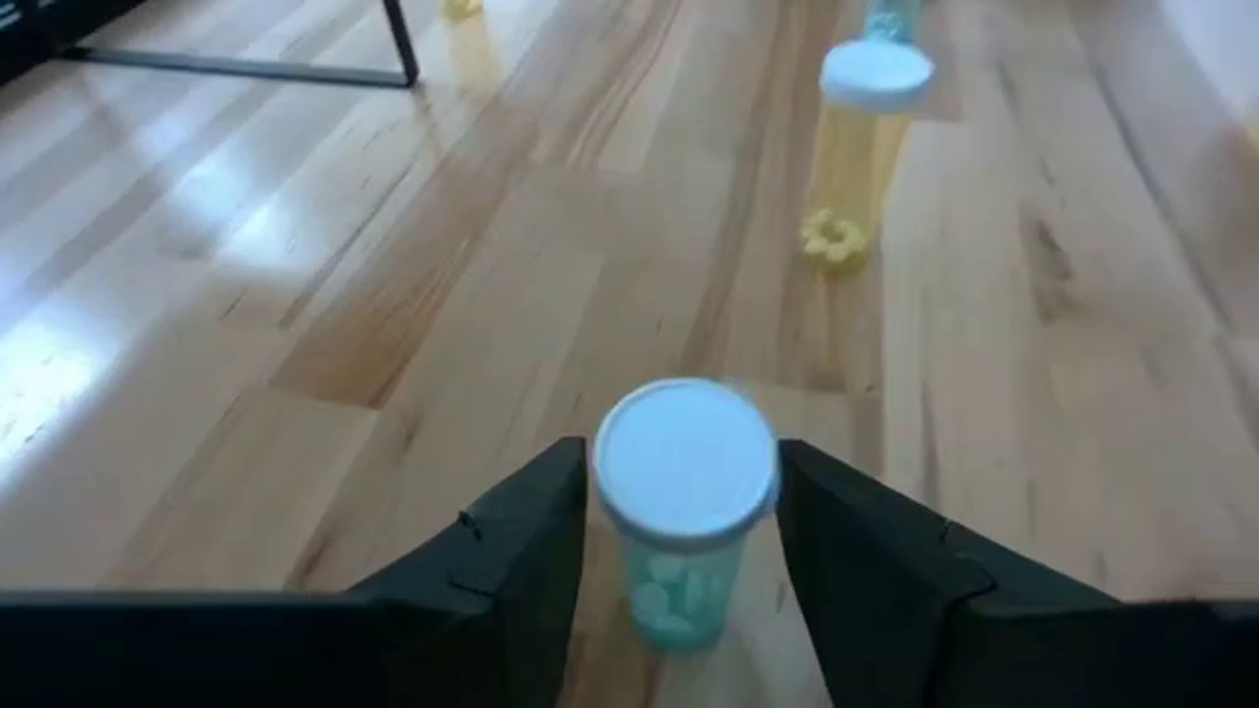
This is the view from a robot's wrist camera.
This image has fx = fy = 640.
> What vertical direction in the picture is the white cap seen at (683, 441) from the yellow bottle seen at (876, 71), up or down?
down
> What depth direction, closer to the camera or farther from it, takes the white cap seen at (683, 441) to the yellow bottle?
farther
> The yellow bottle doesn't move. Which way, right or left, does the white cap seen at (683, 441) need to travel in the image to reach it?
right
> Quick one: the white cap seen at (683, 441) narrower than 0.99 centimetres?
no
